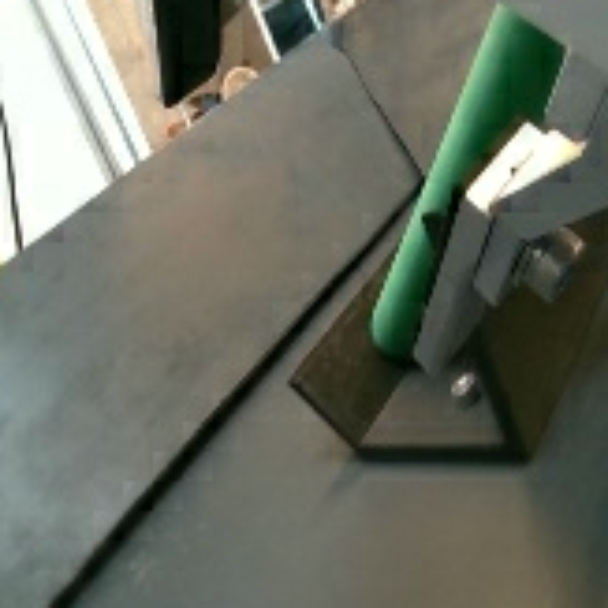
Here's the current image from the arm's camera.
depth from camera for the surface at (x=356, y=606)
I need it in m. 0.201 m
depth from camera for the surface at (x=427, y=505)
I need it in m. 0.220 m
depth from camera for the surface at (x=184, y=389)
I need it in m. 0.393 m
